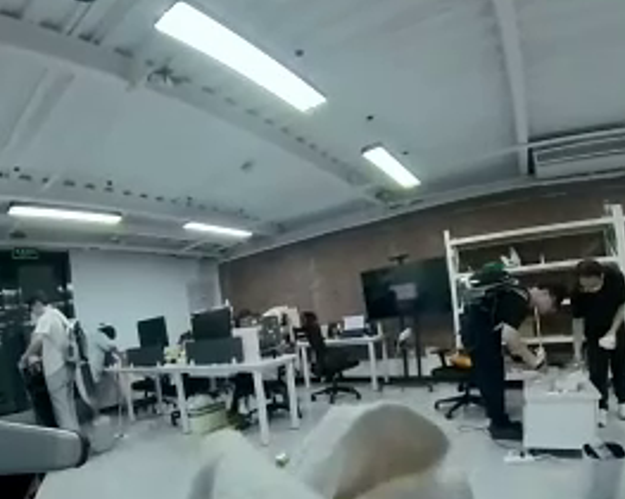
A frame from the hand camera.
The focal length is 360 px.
Which is nearest the camera out of the spot at (326, 48) and the spot at (129, 224)?
[a] the spot at (326, 48)
[b] the spot at (129, 224)
[a]
How far do you reckon the spot at (524, 193) is from the spot at (317, 98)?
[a] 197 cm
[b] 346 cm
[c] 608 cm
[b]
Has the spot at (250, 329) got more than 230 cm of space between it and the camera?
[a] Yes
[b] No
[a]
distance from camera to the spot at (559, 226)?
[a] 771 cm
[b] 383 cm
[c] 190 cm
[b]
How much is the distance from the spot at (559, 226) to the spot at (326, 48)?
[a] 535 cm
[b] 901 cm
[c] 1520 cm
[d] 317 cm
[d]
Depth check: is the spot at (13, 165) in front of the spot at (524, 193) from the camera's point of view?
[a] Yes
[b] No
[a]
